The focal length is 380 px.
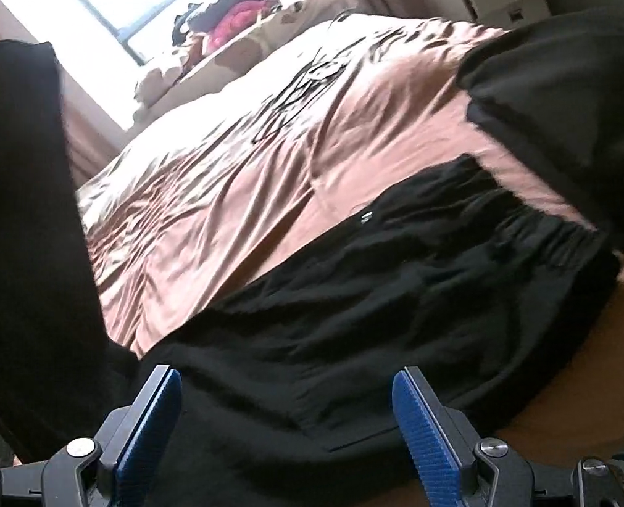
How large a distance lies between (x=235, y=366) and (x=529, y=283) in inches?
9.19

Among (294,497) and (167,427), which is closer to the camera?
(167,427)

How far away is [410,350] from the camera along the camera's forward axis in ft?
0.781

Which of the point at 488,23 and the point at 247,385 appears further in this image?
the point at 488,23

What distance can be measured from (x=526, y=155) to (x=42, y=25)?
2.065 meters

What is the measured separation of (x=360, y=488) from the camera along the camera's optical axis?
200 mm

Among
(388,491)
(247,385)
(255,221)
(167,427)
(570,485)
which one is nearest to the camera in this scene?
(570,485)

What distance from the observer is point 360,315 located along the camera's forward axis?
0.269 metres

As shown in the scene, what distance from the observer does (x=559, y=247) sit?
8.84 inches

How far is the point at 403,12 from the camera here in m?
1.332

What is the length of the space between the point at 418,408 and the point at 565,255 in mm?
192

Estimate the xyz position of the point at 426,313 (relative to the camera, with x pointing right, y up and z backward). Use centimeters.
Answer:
(7.6, -3.8, -24.5)

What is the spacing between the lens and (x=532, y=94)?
26.8cm

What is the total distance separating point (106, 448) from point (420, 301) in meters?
0.218

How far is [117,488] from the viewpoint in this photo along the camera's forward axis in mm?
61

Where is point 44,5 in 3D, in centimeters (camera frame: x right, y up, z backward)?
(-136.5, 134.4, -135.0)

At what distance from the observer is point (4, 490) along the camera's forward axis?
0.166 ft
